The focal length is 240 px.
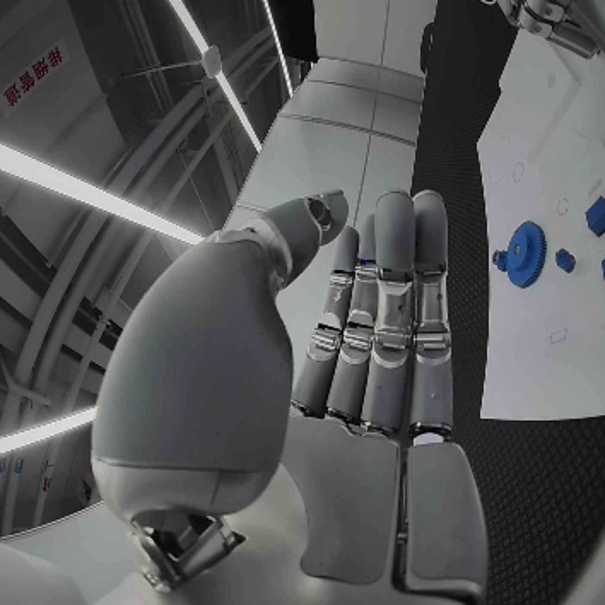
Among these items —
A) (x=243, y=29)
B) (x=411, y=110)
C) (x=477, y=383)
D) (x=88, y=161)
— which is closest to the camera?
(x=477, y=383)

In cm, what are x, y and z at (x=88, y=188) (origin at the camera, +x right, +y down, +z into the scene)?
(-135.9, -56.4, 100.6)

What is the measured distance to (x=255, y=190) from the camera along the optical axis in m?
1.591

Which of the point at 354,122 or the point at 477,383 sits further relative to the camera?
the point at 354,122

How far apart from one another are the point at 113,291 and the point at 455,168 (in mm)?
2385

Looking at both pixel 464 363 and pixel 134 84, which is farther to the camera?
pixel 134 84

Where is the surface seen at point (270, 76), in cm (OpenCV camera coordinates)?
(-50.1, -323.6, 334.8)

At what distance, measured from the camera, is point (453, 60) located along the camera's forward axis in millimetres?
452

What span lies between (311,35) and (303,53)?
201mm

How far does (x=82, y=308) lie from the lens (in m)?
1.613

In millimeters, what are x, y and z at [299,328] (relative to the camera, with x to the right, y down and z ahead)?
(-12, 108, 1184)

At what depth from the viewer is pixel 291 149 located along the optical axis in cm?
172.7

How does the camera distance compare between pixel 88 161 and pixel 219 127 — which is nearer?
pixel 88 161

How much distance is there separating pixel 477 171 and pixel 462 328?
232 mm

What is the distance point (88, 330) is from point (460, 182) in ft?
9.222

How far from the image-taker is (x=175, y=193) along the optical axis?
6.422ft

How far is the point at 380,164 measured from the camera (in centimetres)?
167.0

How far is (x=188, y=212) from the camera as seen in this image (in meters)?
2.605

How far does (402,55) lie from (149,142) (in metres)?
2.396

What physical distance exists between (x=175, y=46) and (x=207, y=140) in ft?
3.938

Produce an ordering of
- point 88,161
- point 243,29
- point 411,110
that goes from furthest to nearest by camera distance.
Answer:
point 243,29, point 411,110, point 88,161

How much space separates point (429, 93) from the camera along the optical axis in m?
0.710

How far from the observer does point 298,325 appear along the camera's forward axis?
1.190 meters
